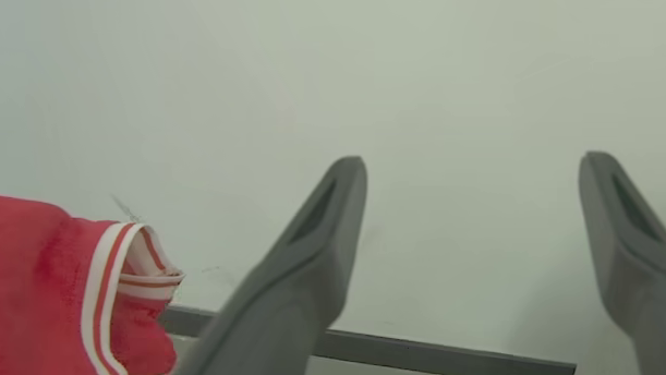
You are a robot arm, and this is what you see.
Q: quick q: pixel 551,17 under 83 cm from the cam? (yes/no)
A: Yes
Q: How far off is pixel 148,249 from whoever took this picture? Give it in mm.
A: 331 mm, roughly.
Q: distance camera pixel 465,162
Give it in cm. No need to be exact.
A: Somewhere near 44 cm.
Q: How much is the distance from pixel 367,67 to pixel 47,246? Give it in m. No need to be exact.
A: My estimate is 0.24 m.
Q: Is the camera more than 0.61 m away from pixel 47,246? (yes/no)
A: No
